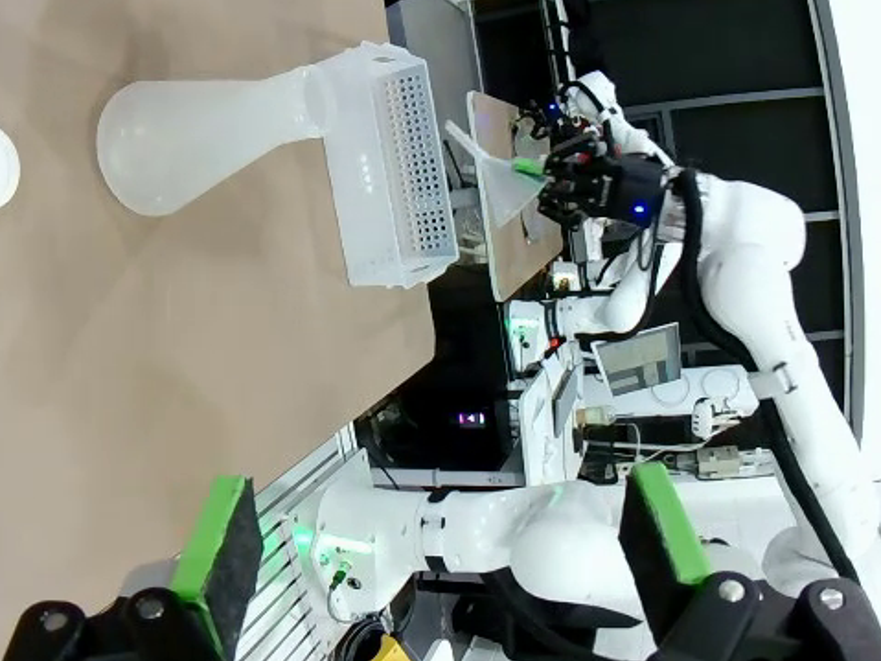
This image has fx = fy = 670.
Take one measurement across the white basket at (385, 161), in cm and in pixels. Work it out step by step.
True size ≈ 28.7 cm
Edge pixels: (364, 43), (407, 286)
Apparent size = √((407 - 364)² + (286 - 43)²) = 247 px
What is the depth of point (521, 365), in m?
1.95
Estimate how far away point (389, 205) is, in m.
0.85
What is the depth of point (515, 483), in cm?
197.0
